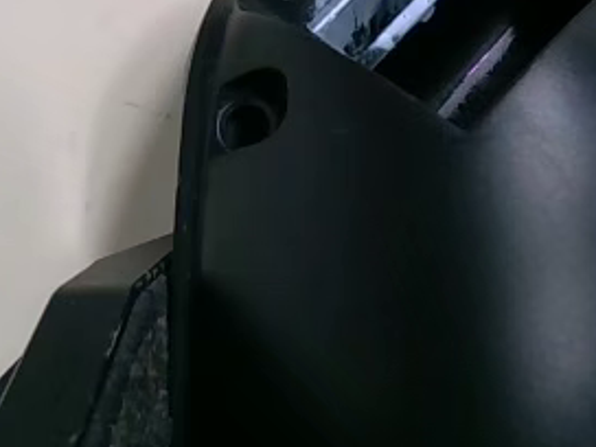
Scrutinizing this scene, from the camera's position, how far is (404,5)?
0.300 ft

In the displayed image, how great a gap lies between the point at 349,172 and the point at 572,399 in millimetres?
29

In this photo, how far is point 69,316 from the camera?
0.243 ft

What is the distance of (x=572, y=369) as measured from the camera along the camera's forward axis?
74 mm

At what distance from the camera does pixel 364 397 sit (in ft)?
0.25

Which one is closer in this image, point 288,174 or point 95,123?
point 288,174

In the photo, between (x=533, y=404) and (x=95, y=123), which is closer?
(x=533, y=404)

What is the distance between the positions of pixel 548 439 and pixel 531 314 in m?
0.01

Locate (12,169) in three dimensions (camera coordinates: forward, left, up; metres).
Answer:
(0.118, 0.038, 0.007)

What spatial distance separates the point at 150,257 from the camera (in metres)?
0.09

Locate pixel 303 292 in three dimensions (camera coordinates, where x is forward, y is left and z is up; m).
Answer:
(0.079, -0.001, -0.006)

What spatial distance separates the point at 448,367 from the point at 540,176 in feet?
0.06

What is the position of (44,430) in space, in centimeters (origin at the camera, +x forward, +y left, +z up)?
(6.3, 1.8, -1.5)

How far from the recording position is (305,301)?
7.9 centimetres

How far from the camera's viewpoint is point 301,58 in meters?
0.09

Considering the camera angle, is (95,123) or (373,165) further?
(95,123)

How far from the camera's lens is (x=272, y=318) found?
0.08 m

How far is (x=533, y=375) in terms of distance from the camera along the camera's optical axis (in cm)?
7.4

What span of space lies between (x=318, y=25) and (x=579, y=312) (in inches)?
1.58
